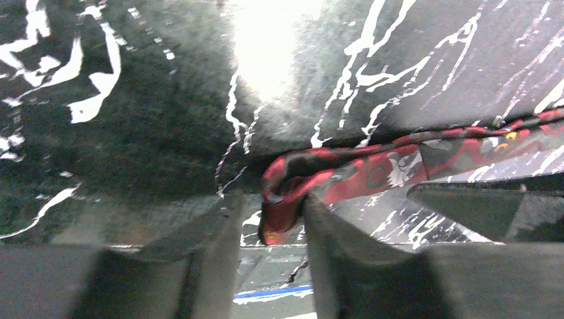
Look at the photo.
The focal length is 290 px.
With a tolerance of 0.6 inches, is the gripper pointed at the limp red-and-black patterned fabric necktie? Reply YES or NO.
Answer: NO
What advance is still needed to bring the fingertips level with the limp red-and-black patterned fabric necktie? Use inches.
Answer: 0.5
